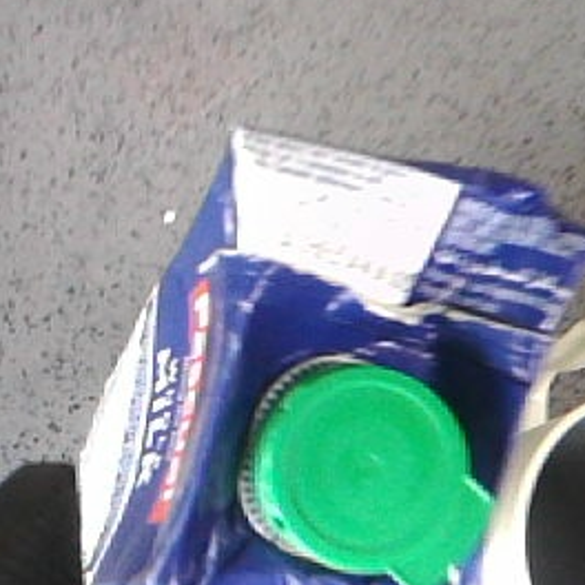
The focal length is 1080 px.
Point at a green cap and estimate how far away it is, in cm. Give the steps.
Pixel: (355, 484)
Edges: (255, 436), (488, 507)
Size in pixels = sqrt((488 - 255)^2 + (507 - 436)^2) = 244 px
True size: about 3.9 cm
Depth = focal length * true size / size in pixels = 1080 * 3.9 / 244 = 17.3 cm
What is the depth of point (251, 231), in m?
0.177
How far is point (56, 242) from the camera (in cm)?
37.1
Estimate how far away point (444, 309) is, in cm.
18.5
